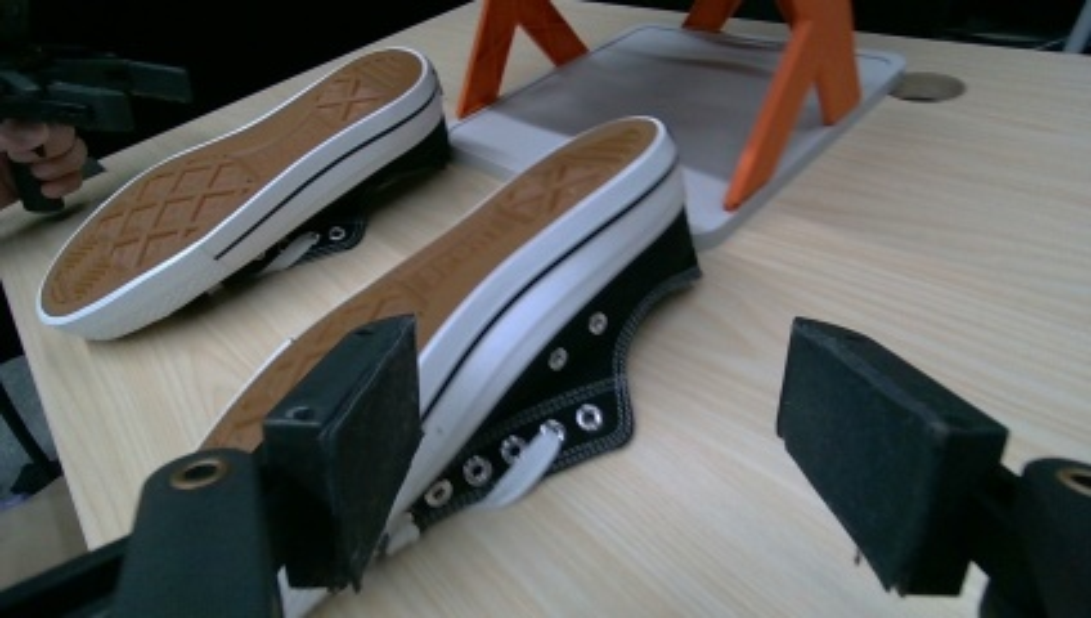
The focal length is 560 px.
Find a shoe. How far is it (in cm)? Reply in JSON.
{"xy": [194, 217], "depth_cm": 29.1}
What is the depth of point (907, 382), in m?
0.075
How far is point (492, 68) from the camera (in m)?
0.427
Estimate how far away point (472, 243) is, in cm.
21.9
